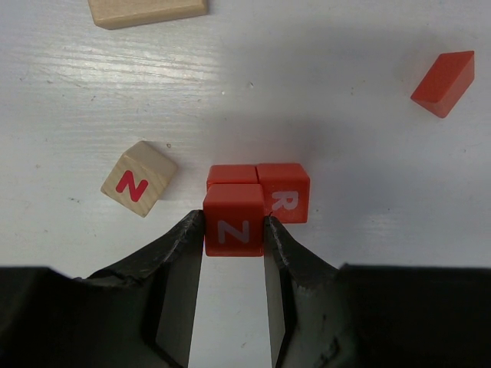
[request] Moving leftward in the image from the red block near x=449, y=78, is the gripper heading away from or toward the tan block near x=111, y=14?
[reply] Toward.
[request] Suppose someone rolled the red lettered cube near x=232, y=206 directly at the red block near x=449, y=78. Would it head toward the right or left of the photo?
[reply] Right.
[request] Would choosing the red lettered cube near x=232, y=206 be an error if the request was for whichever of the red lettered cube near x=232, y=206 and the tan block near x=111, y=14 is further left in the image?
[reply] Yes.
